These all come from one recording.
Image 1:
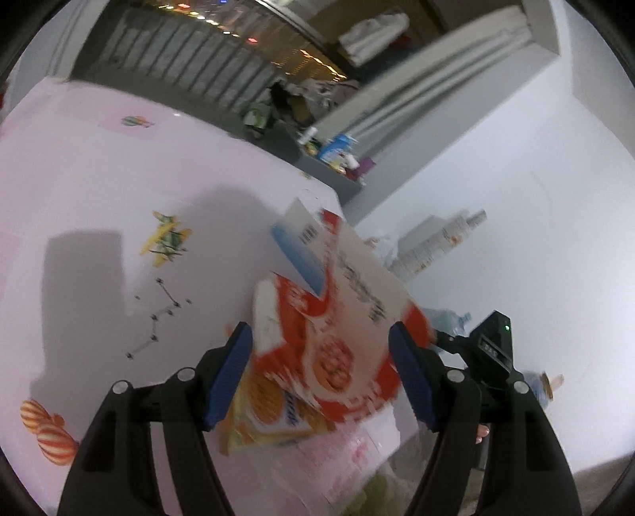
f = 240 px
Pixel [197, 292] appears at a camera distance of 20.3 centimetres.
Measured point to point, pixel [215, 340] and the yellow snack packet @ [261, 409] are 7.1 centimetres apart.
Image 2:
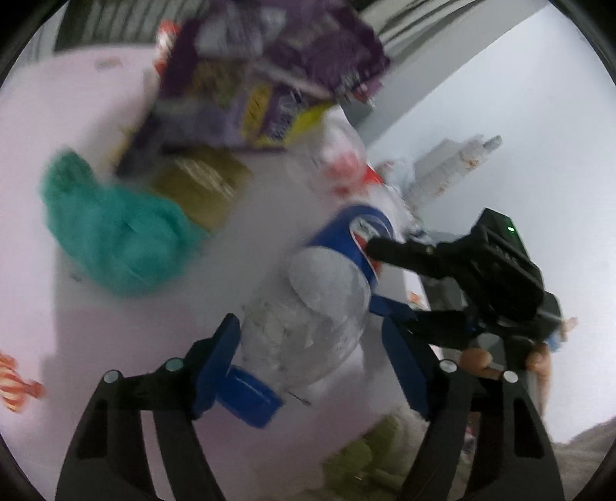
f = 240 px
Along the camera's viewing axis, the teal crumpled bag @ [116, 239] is 8.4 centimetres out.
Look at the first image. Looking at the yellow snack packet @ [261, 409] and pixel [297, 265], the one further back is pixel [297, 265].
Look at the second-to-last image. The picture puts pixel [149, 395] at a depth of 6.4 centimetres.
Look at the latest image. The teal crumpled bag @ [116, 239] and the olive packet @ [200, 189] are 7.3 centimetres apart.
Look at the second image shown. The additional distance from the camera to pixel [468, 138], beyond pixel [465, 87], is 44.8 centimetres.
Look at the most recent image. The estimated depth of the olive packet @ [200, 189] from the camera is 14.4 centimetres.
